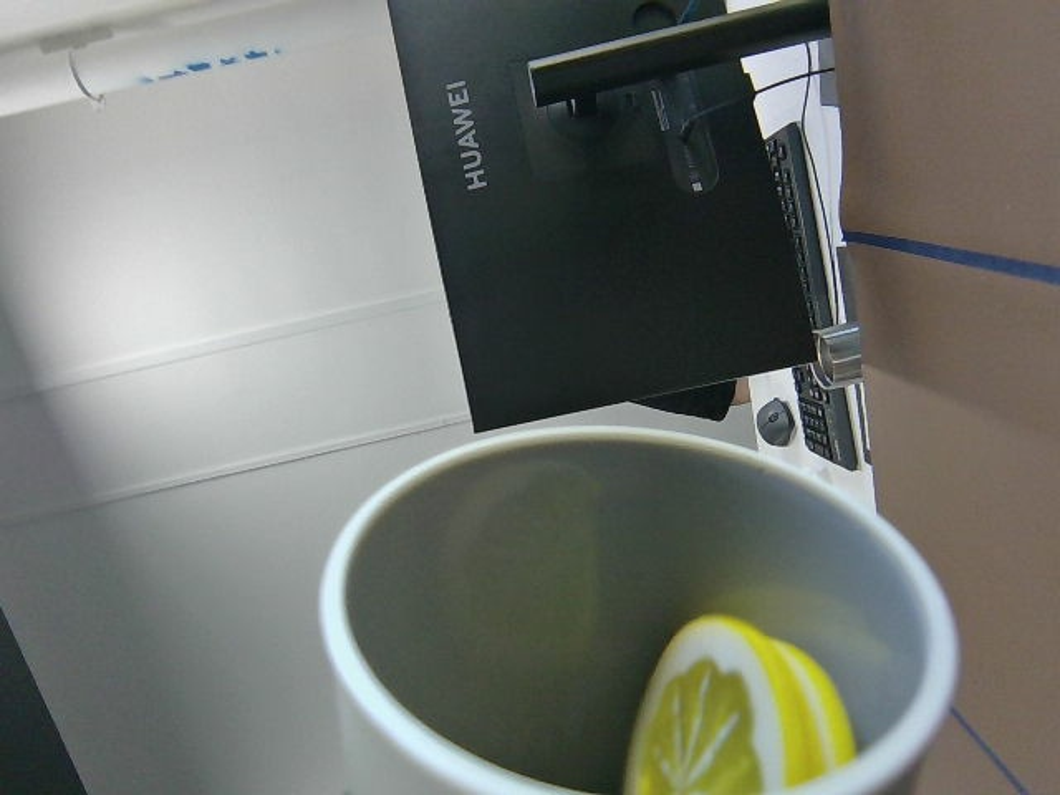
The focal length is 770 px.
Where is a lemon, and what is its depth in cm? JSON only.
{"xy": [741, 716], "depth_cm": 13.8}
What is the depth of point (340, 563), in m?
0.12
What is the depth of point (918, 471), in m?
0.62
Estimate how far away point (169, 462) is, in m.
2.72
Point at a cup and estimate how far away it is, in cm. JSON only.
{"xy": [509, 587], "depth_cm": 14.4}
